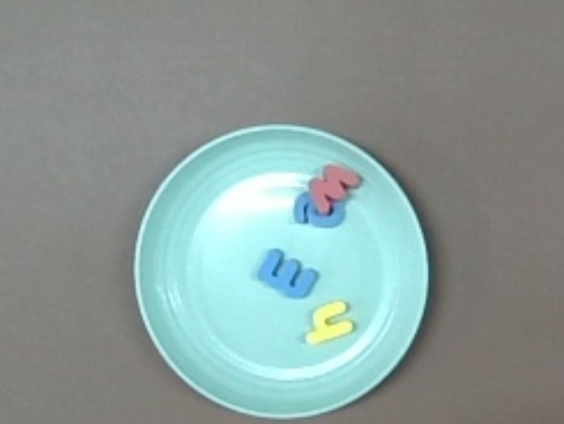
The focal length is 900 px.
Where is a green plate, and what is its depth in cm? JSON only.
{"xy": [229, 321], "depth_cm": 63.0}
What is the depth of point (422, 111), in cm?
61.7
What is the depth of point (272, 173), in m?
0.62
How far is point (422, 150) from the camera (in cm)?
62.0
